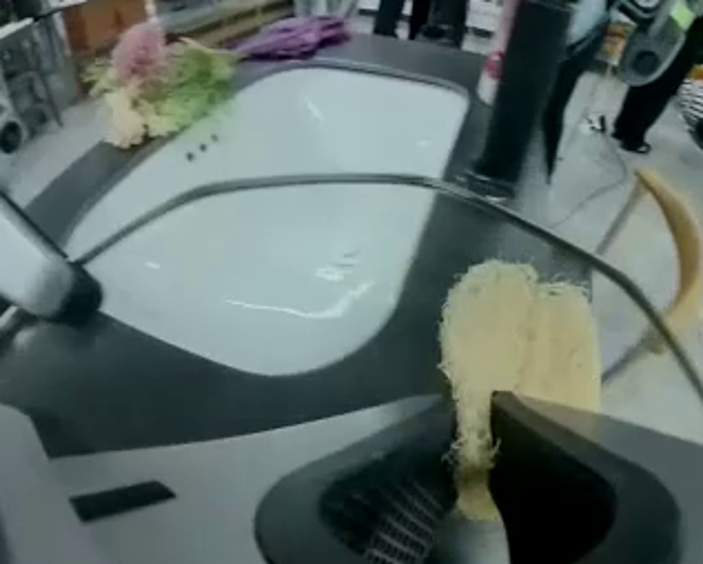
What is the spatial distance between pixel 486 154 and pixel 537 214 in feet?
0.22

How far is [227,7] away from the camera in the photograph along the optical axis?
3.07 m

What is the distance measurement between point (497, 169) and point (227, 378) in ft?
0.79

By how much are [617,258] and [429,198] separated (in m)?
1.35

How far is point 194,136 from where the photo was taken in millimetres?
380

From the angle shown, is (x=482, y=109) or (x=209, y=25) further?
(x=209, y=25)

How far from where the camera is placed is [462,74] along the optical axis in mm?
439

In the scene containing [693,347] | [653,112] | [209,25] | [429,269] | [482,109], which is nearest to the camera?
[429,269]

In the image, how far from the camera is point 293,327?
0.711 feet

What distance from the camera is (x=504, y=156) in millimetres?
237

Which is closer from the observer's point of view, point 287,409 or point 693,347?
point 287,409

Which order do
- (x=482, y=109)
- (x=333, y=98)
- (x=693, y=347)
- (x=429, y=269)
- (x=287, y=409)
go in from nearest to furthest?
(x=287, y=409) → (x=429, y=269) → (x=482, y=109) → (x=333, y=98) → (x=693, y=347)

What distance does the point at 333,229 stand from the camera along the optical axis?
0.26 meters

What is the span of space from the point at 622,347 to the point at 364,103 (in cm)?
115.3

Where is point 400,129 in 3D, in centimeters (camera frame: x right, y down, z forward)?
(4.8, -17.3, 36.3)

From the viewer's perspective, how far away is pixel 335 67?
0.47 meters

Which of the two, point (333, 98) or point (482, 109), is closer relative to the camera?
point (482, 109)

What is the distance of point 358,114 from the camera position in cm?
39.8

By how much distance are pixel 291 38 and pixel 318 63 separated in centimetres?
6.4

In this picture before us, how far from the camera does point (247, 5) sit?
10.006ft

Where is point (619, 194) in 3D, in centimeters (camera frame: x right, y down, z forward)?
(139.0, -45.3, 134.6)

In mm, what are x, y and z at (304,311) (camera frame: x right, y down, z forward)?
(-29, 19, 223)

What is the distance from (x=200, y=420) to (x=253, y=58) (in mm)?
520
